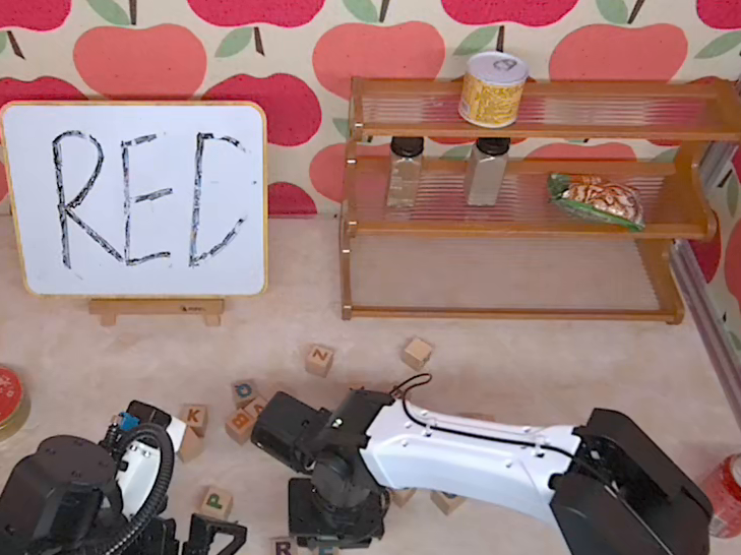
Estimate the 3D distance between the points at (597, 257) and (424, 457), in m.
0.722
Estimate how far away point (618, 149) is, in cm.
117.3
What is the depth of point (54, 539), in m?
0.513
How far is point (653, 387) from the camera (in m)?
1.021
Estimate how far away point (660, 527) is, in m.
0.513
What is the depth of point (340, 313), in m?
1.105
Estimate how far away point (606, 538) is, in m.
0.481
